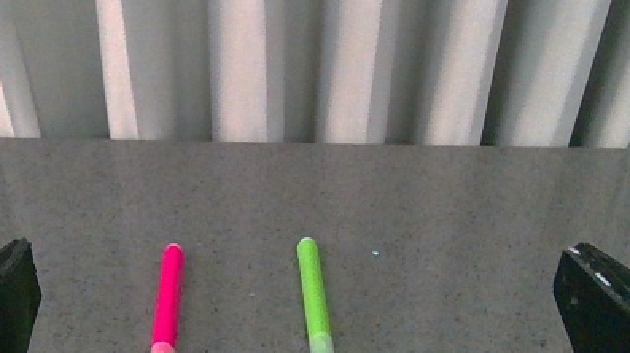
Q: Depth to the bright pink marker, please. Reply in plain English.
A: About 17.3 inches.
Q: Lining up with the bright pink marker — what's the left/right and up/down move for the gripper? Reply in plain English.
A: I'd say 2.2 inches to the left and 10.5 inches down.
